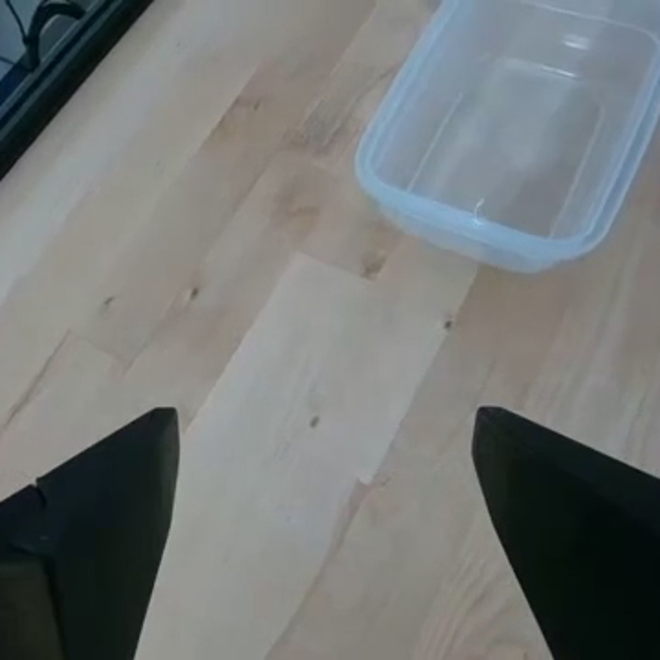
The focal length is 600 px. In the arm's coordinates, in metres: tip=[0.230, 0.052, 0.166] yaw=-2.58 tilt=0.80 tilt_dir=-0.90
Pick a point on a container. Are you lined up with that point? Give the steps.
Container: at (505, 140)
Where the gripper would land, going straight down: (345, 544)
Gap right in the image ~ 0.104 m
Gap up in the image ~ 0.220 m
Image right, in the arm's axes = (cos(yaw), sin(yaw)) = (cos(-2.58), sin(-2.58)) = (-0.846, -0.533)
Image up, in the arm's axes = (-sin(yaw), cos(yaw)) = (0.533, -0.846)
Move = gap right * image right + gap up * image up = 0.104 * (-0.846, -0.533) + 0.220 * (0.533, -0.846) = (0.029, -0.242) m
New position = tip + move = (0.230, 0.052) + (0.029, -0.242) = (0.259, -0.190) m
Length of the move = sqrt(0.029**2 + (-0.242)**2) = 0.244 m
Lined up (within 0.02 m)? 0.244 >= 0.02, so no
